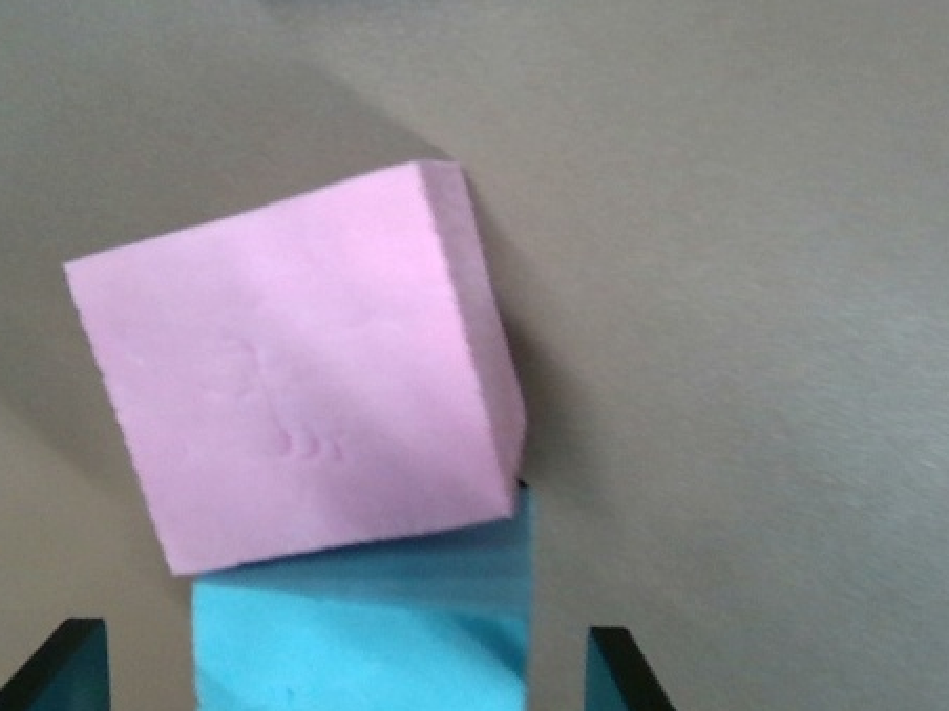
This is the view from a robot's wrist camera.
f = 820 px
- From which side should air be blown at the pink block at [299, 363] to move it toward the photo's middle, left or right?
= left
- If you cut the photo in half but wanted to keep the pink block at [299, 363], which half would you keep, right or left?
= left
